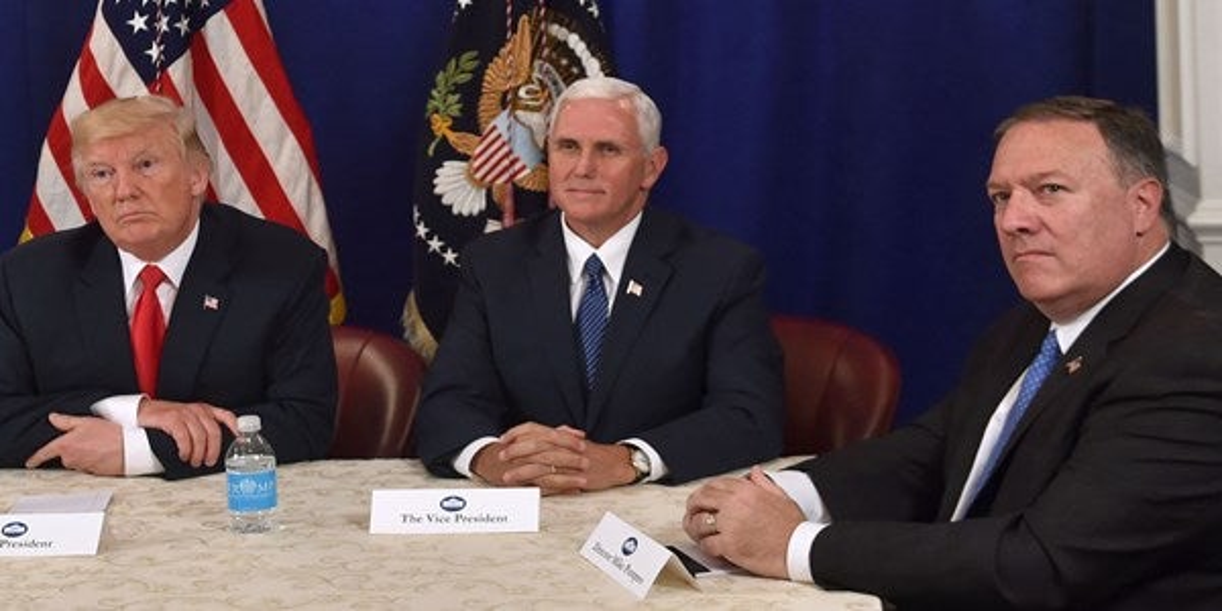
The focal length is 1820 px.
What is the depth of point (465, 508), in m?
2.912
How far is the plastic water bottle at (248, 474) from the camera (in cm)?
294.7
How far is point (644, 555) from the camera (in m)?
2.594
